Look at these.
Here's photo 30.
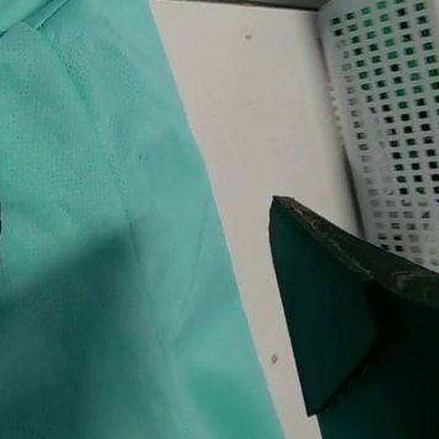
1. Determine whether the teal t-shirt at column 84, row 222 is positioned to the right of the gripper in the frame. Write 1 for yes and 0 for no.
0
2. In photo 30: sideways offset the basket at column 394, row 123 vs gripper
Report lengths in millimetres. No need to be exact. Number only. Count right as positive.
210
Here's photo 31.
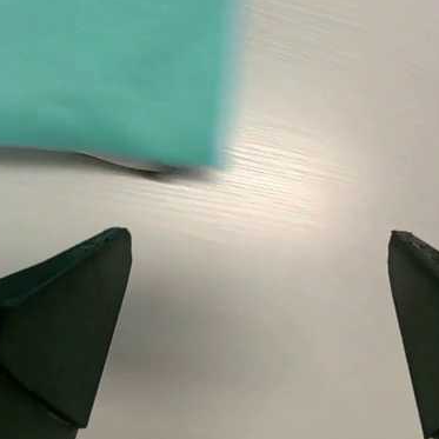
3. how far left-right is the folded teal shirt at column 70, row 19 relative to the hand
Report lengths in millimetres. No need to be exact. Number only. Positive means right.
-123
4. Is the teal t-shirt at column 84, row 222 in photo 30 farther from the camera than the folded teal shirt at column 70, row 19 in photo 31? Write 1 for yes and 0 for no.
0
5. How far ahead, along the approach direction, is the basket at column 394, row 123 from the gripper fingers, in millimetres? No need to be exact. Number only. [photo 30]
196
